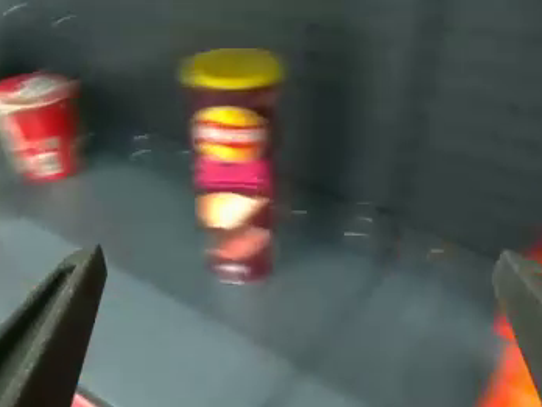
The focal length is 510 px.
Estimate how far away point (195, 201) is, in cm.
59.1
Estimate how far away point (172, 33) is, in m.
0.524
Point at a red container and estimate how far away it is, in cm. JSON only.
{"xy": [28, 105], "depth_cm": 56.8}
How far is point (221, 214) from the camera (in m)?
0.442
